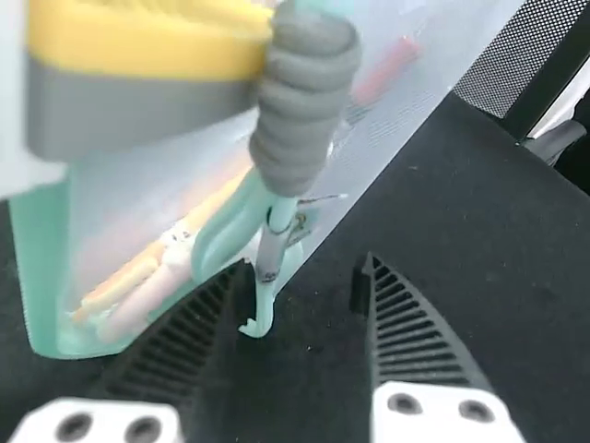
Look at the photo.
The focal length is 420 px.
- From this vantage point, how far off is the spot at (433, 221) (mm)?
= 319
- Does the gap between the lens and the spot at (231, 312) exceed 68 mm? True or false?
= True
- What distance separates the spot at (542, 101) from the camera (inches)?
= 20.8
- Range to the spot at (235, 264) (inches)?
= 5.1
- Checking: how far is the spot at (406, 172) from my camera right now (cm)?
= 34.9
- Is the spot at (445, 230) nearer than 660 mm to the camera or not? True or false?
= True
